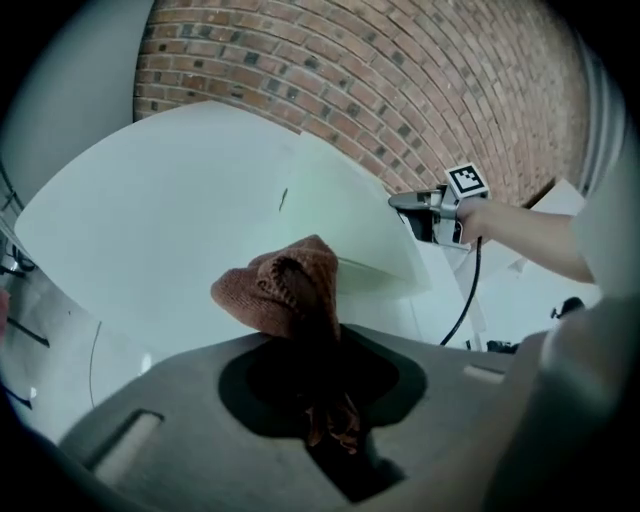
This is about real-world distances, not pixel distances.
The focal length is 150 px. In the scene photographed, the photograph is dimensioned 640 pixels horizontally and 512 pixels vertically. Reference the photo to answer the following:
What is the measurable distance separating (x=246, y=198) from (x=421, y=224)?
33.1cm

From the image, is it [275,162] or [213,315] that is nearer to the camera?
[213,315]

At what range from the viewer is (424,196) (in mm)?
245

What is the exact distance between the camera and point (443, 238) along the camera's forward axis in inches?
8.90

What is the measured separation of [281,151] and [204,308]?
1.156ft

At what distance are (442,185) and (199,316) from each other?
0.380m

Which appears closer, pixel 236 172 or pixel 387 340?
pixel 387 340

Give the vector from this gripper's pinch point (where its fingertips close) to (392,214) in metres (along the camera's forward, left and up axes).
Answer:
(0.174, -0.138, 0.130)

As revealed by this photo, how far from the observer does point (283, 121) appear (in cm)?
40.9

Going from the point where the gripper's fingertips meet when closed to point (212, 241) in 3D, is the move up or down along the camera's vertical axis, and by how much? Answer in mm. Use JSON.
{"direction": "up", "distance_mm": 64}

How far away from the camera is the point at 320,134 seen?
0.451 metres

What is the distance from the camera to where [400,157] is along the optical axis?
0.505m

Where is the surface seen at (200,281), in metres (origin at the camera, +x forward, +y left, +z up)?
(0.108, 0.102, -0.025)

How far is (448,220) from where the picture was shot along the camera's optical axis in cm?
21.9

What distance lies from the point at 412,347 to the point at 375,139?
62.9 centimetres

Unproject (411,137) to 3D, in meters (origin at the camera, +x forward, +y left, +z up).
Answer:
(0.435, -0.343, 0.432)

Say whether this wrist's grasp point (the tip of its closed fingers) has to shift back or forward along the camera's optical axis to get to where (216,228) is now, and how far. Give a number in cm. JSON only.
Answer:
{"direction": "forward", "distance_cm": 3.0}

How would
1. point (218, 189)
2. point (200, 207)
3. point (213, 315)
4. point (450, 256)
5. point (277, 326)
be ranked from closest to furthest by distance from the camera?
1. point (277, 326)
2. point (213, 315)
3. point (200, 207)
4. point (218, 189)
5. point (450, 256)

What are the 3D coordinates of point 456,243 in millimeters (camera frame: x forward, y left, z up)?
(210, -237, 15)

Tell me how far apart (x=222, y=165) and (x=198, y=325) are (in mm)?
224

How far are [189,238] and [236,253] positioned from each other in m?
0.049

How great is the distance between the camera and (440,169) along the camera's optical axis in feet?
1.707

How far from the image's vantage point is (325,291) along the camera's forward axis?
7.1cm

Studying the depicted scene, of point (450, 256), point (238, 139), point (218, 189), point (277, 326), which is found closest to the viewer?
point (277, 326)

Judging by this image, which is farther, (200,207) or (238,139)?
(238,139)

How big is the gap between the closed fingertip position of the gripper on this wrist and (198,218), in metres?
0.165

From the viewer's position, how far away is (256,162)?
24.0 cm
